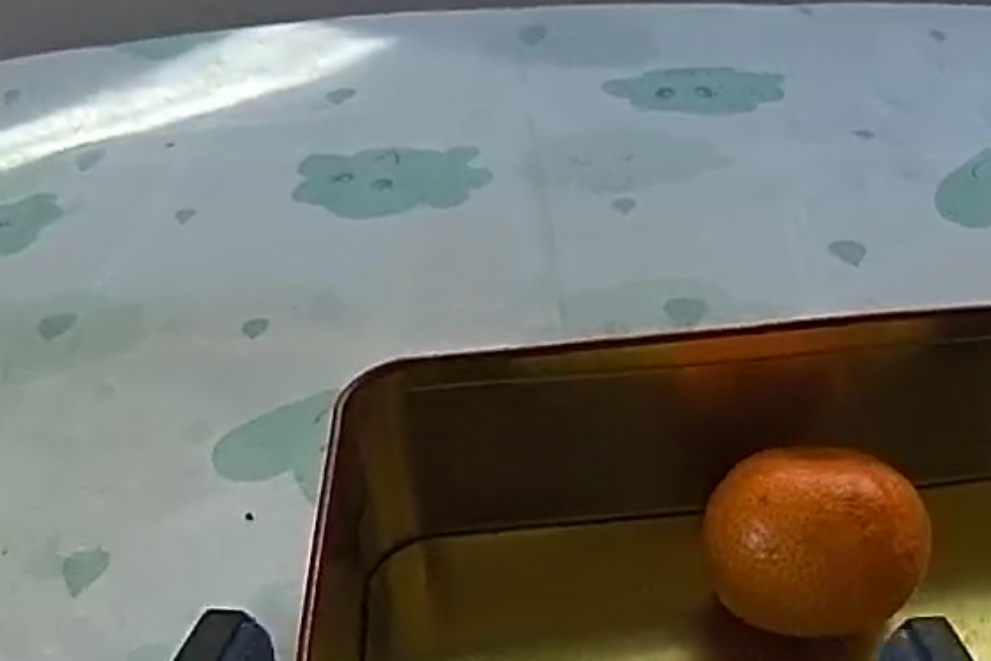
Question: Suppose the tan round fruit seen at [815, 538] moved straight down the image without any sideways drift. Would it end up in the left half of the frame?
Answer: no

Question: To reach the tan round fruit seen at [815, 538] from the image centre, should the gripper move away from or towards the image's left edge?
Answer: away from

